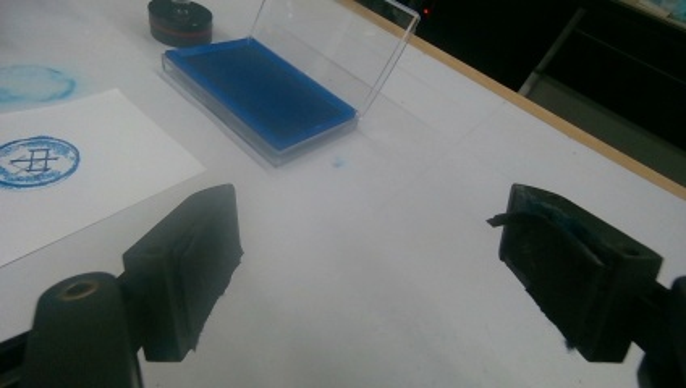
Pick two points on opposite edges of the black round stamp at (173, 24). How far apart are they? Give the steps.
Real size: about 5.0 cm
Opposite edges: (149, 24), (211, 24)
Size in the image = 211 - 149 = 62 px
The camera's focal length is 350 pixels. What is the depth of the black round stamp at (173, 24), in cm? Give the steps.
Depth = focal length * real size / size in the image = 350 * 5.0 / 62 = 28.2 cm
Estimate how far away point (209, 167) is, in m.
0.22
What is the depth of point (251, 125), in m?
0.24
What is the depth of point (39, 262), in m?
0.15
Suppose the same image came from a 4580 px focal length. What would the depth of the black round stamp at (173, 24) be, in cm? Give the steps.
Depth = focal length * real size / size in the image = 4580 * 5.0 / 62 = 369.4 cm
